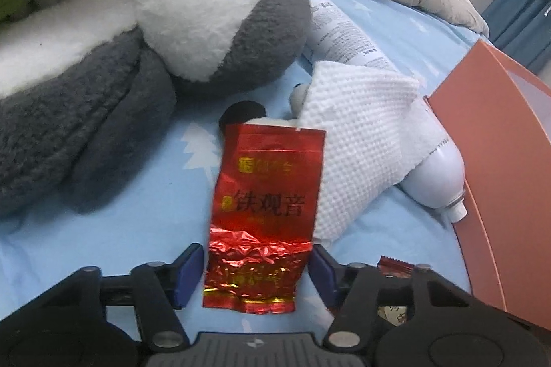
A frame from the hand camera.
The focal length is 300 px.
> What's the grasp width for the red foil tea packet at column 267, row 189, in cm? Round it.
5 centimetres
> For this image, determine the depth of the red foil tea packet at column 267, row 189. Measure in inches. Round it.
5 inches
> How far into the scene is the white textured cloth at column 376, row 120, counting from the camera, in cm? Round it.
16 centimetres
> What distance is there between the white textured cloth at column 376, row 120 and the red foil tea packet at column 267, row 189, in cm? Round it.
8 centimetres
